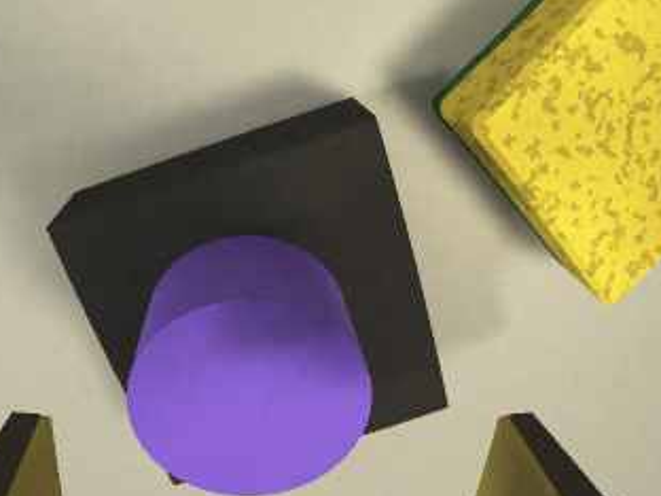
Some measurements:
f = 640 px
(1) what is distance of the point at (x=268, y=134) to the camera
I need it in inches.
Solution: 6.2 in.
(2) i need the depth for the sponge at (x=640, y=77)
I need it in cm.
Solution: 14.3 cm.
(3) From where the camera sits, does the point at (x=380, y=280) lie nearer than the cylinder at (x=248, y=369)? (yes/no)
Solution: No.
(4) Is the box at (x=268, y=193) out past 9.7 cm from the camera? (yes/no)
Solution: Yes.
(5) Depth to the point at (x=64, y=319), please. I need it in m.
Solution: 0.181 m.
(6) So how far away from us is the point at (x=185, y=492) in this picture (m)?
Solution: 0.212 m.
